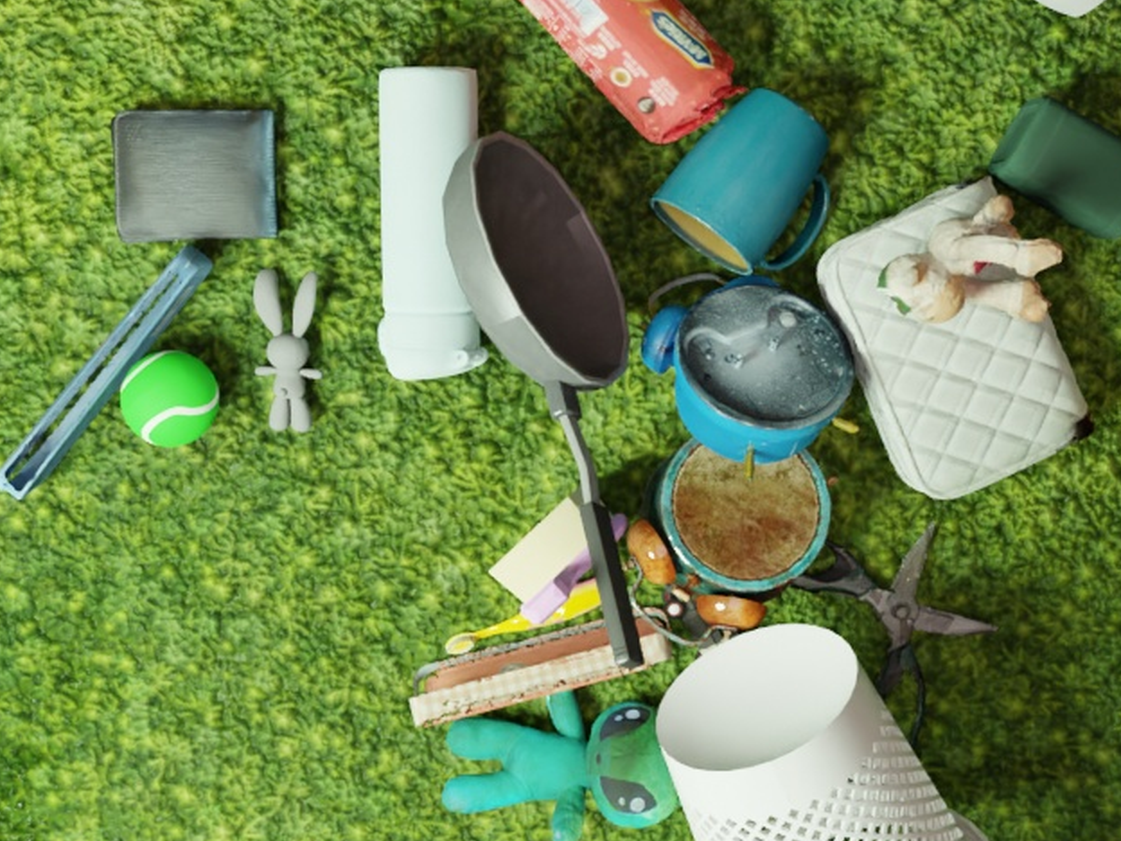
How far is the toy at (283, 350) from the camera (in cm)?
113.2
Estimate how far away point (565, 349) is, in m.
1.002
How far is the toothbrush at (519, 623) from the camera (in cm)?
116.1
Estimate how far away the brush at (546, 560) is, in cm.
105.0
